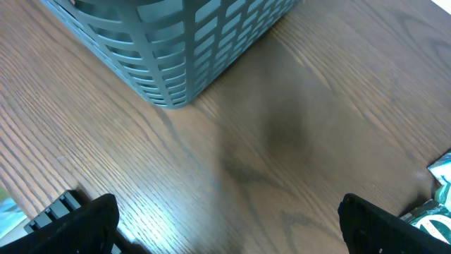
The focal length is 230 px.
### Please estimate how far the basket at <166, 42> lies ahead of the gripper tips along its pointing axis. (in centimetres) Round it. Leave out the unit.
11

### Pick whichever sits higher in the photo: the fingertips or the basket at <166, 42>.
the basket at <166, 42>

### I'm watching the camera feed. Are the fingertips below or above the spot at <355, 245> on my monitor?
above

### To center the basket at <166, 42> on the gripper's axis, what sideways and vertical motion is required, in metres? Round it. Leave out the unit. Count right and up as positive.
-0.04, 0.05

